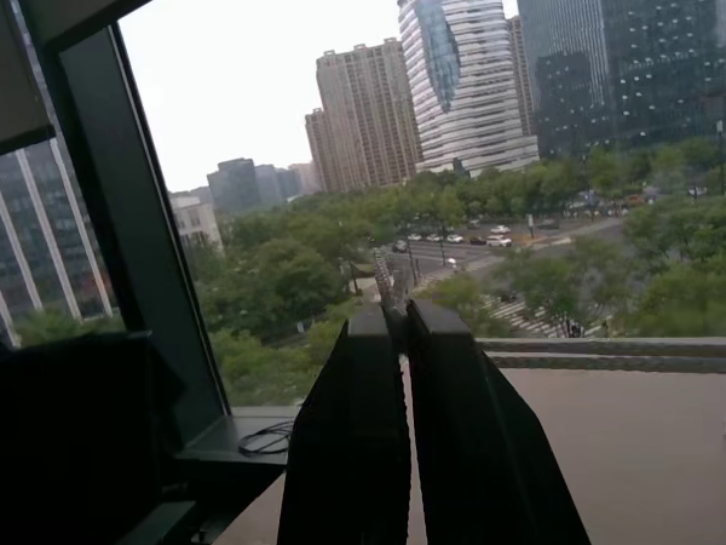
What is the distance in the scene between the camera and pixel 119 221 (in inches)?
48.21

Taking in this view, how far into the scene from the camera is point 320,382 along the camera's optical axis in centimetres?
7.7

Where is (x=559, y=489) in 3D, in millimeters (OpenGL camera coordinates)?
(25, -28, -61)

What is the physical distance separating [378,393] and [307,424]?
1.1 centimetres

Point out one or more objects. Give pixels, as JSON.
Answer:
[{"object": "thin cord", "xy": [384, 274]}]

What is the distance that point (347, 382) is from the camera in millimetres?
73

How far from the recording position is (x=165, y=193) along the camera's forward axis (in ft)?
4.07

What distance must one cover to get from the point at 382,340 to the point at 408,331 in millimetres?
11

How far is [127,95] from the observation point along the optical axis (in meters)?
1.23

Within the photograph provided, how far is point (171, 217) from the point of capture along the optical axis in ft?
4.09

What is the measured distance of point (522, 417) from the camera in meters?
0.07

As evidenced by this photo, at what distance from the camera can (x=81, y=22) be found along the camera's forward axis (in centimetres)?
106.1

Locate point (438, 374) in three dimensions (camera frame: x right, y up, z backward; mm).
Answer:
(11, -15, -71)

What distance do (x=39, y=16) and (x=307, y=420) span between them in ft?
4.65

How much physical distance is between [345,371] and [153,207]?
1.34 meters
